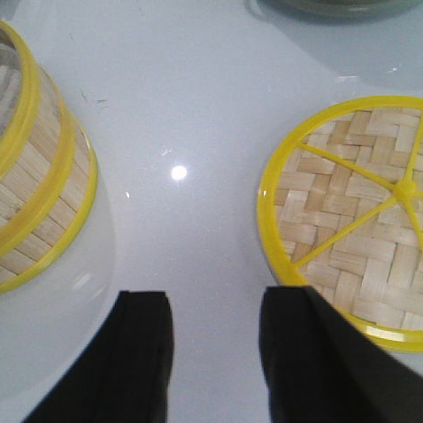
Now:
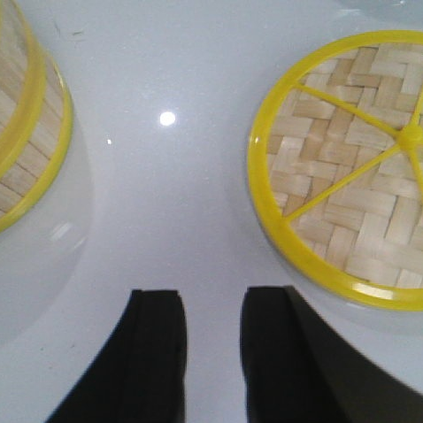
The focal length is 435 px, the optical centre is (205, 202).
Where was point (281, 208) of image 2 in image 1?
[290, 255]
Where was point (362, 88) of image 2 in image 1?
[359, 147]
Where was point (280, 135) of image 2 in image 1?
[286, 189]
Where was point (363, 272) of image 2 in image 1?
[369, 314]
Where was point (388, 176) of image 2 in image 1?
[387, 225]
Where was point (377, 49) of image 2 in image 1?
[371, 112]
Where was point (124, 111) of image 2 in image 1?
[143, 169]
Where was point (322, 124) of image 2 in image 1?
[324, 178]
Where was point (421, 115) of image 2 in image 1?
[414, 170]
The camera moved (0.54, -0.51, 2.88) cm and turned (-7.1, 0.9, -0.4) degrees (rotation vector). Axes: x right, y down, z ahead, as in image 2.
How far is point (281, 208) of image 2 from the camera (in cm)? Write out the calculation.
In image 1: (290, 255)
Lens distortion: small
With the camera's turn undone = (290, 255) rotated by (7.1, -0.9, 0.4) degrees = (282, 201)
Parallax in y = 201 − 208 = -7 px, too small to triangulate
Depth by eye ≈ 31.7 cm
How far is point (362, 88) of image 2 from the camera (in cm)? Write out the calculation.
In image 1: (359, 147)
Lens distortion: small
With the camera's turn undone = (359, 147) rotated by (7.1, -0.9, 0.4) degrees = (355, 93)
Parallax in x = 355 − 362 = -7 px, too small to triangulate
Depth by eye ≈ 33.2 cm
